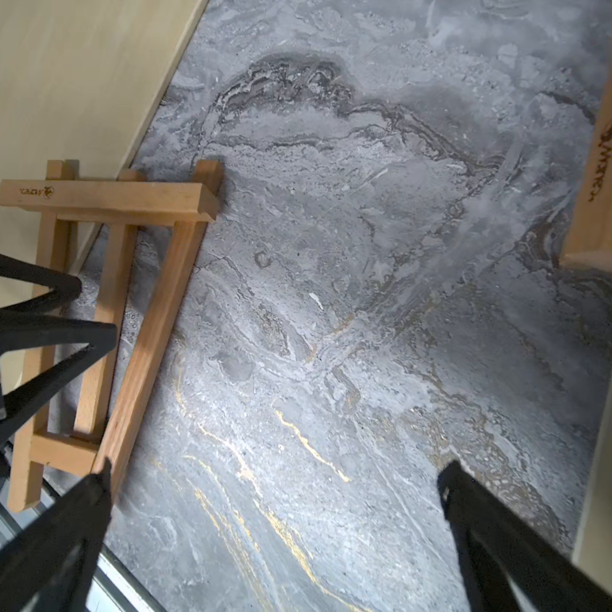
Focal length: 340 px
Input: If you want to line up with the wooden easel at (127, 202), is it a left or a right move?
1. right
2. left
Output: 2.
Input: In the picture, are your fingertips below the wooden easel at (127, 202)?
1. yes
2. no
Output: 1.
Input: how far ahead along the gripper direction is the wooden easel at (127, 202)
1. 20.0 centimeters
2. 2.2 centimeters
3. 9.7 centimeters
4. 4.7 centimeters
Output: 1.
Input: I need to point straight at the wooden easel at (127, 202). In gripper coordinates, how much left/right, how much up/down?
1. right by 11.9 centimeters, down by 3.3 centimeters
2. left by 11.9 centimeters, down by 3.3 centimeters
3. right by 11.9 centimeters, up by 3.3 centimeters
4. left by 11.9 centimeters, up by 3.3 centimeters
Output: 4.
